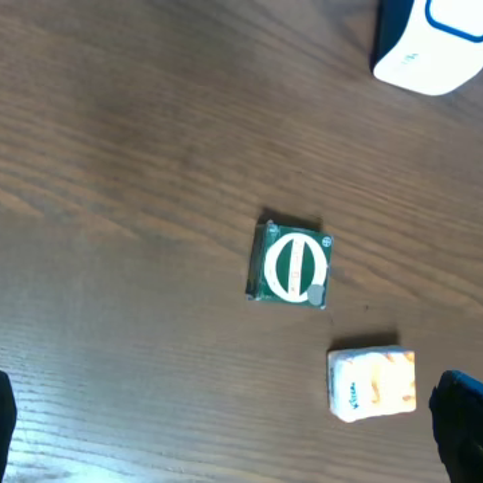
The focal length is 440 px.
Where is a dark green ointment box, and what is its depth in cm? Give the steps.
Location: (291, 250)
Endpoints: (251, 259), (328, 269)
Span in pixels = √((328 - 251)² + (269 - 259)²) = 78 px
Real span ≈ 6.6 cm
Depth = focal length × real span / span in pixels = 440 × 6.6 / 78 = 37.2 cm
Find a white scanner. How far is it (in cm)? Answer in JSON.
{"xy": [435, 32], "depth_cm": 36.1}
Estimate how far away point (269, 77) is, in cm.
38.8
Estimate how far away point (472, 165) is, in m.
0.45
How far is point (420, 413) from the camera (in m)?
0.41
